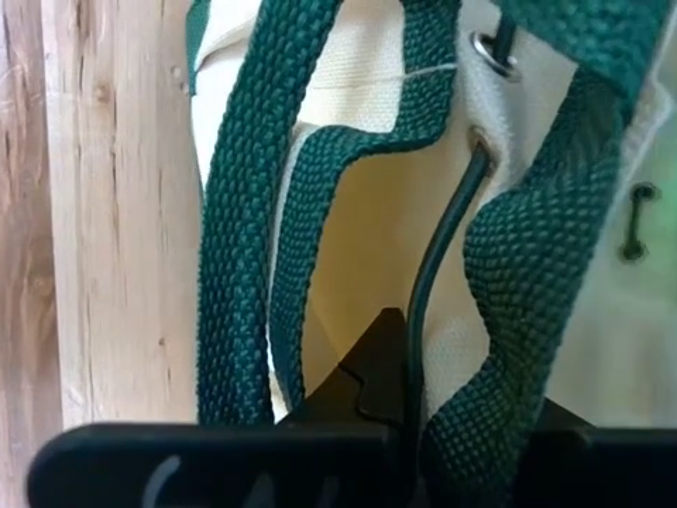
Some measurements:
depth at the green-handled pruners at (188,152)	not found
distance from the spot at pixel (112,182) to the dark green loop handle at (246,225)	90 mm
